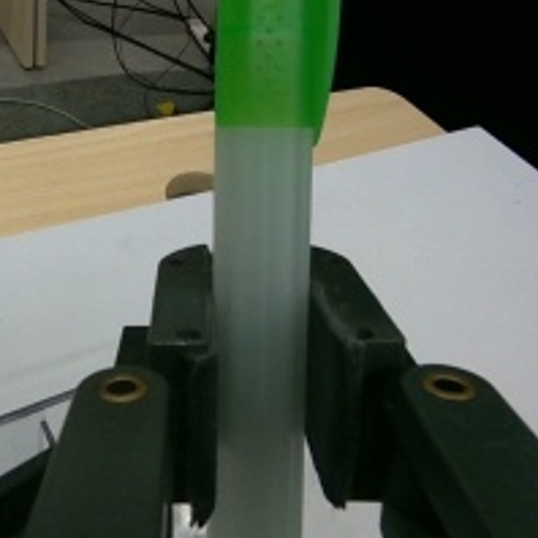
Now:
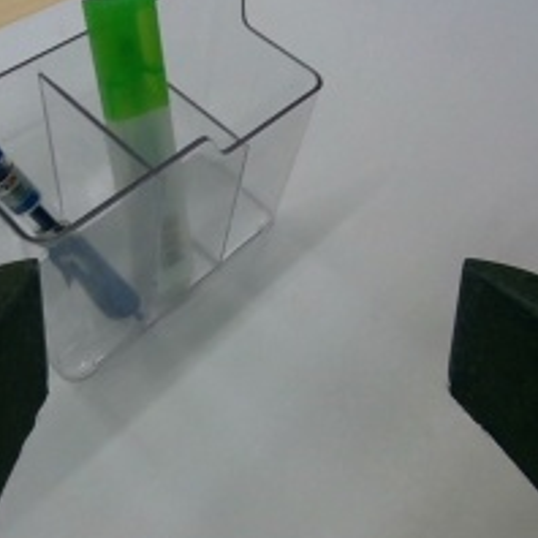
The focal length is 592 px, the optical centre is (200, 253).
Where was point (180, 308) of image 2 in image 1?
out of view
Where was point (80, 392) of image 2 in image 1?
out of view
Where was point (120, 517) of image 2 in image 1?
out of view
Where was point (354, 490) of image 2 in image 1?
out of view
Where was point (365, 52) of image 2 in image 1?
[478, 358]
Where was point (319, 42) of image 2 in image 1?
[424, 329]
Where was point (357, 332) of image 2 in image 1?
out of view
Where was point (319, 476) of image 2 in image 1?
out of view
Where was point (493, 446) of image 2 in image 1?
out of view
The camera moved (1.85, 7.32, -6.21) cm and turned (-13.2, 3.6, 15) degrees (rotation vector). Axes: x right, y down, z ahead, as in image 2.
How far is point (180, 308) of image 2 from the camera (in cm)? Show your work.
Match in image 1: out of view, so can't triangulate
Depth by eye ≈ 25.9 cm
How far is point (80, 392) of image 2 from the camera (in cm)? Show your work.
Match in image 1: out of view, so can't triangulate
Depth by eye ≈ 23.4 cm
